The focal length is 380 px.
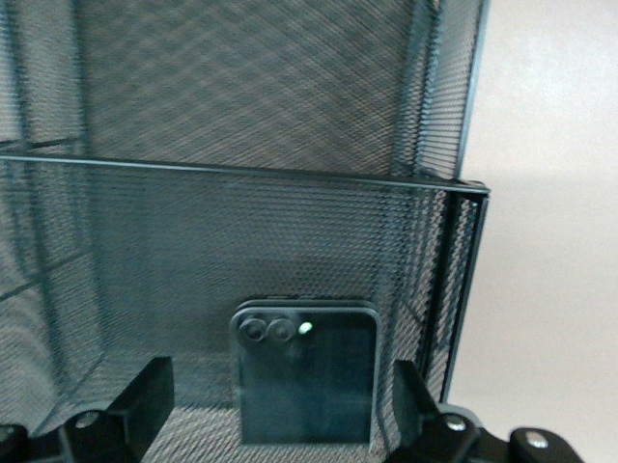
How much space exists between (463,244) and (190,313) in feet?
0.781

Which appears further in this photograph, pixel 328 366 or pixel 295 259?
pixel 295 259

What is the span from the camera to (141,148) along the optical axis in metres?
0.287

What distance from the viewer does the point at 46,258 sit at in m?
0.251

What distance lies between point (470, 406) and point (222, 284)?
0.274 meters

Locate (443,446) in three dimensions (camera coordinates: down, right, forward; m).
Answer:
(0.055, 0.034, 0.095)

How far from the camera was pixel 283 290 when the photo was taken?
32.1 centimetres

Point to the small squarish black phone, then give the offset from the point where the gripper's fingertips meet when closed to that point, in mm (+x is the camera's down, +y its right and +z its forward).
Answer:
(307, 372), offset (11, 9, 23)

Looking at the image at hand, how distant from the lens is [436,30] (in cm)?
24.6

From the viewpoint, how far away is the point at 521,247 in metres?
0.326

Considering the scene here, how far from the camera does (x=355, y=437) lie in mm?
198

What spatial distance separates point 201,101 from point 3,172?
0.433 feet

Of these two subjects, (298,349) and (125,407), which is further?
(298,349)

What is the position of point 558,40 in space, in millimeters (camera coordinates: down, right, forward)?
(-146, 187, 280)

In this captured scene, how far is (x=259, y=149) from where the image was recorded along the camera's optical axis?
291 mm

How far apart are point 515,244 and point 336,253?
0.158 metres

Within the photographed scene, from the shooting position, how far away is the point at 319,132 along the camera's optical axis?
29.0cm

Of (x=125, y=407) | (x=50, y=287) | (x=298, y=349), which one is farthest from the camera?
(x=50, y=287)
